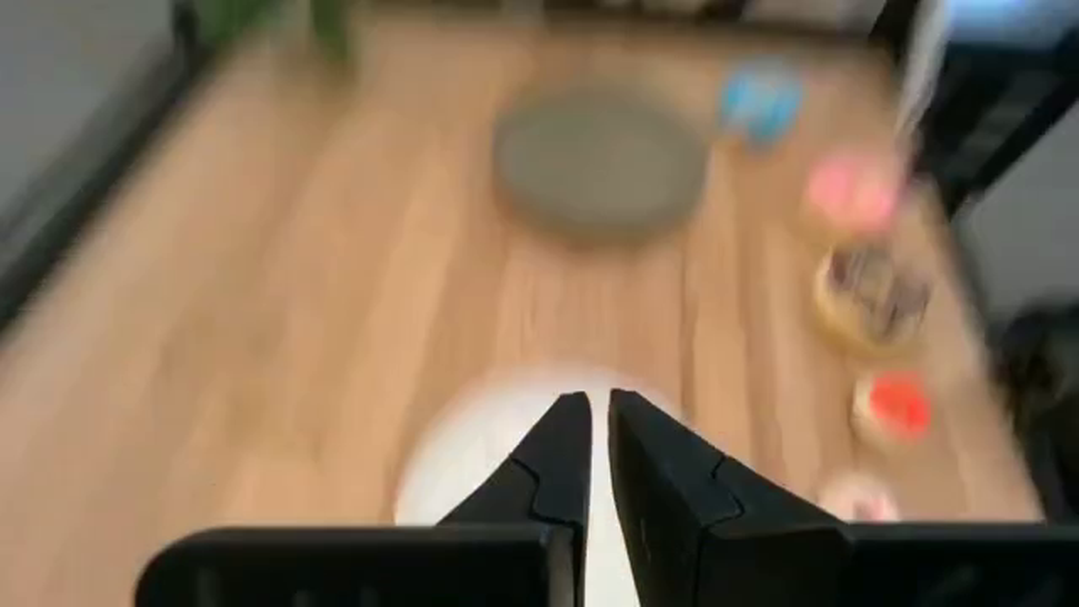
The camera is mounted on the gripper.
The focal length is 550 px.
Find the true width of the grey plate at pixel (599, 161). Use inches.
7.4
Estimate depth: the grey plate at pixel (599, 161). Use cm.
49.7
